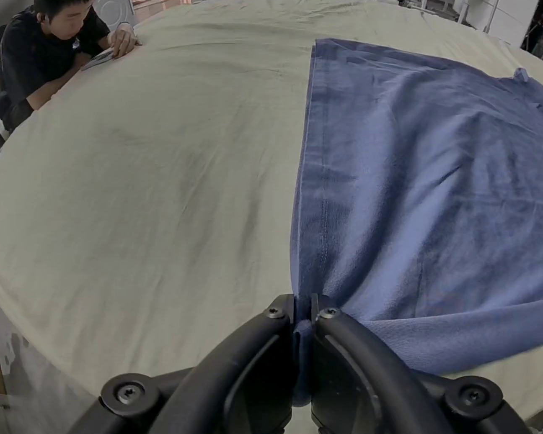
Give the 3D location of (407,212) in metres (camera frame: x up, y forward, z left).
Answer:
(0.002, 0.165, -0.106)

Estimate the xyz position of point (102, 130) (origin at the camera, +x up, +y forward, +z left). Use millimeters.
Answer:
(111, 265, 238)

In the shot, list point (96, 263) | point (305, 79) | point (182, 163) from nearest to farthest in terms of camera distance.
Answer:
point (96, 263) → point (182, 163) → point (305, 79)

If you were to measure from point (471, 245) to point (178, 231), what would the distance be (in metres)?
0.232

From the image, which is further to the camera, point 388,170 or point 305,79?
point 305,79

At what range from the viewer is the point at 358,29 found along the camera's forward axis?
1.247 feet

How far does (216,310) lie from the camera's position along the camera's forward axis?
150 millimetres

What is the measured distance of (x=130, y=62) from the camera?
39.2 centimetres

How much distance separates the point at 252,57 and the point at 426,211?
32.8cm

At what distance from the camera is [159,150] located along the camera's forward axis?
229 millimetres

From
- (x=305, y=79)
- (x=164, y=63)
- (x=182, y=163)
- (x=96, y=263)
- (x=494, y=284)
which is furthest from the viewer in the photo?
(x=164, y=63)

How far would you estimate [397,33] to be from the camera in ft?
1.227

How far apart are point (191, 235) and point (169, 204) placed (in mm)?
39

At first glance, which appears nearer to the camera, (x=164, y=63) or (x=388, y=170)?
(x=388, y=170)

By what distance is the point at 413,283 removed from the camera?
0.134 m

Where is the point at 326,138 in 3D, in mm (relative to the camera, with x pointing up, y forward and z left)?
(74, 212, -51)

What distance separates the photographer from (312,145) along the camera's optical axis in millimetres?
210

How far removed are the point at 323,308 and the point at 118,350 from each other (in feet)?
0.512

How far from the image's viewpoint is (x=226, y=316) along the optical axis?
5.84 inches

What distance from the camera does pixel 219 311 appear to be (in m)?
0.150

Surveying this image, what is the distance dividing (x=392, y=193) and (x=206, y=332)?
0.562ft

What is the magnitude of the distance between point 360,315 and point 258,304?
6.4 centimetres

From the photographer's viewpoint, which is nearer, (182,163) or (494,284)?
(494,284)
